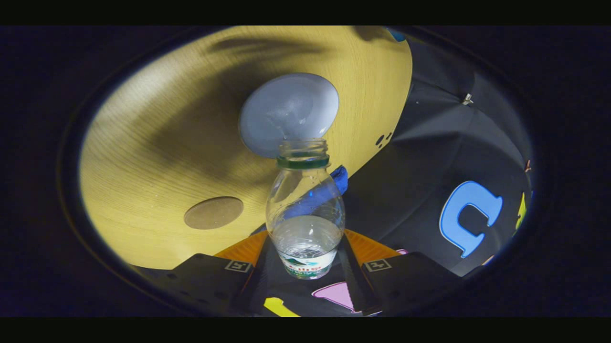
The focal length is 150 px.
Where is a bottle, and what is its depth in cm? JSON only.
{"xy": [304, 210], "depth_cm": 9.7}
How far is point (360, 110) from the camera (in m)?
0.230
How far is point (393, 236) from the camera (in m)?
0.388
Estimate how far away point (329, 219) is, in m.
0.102
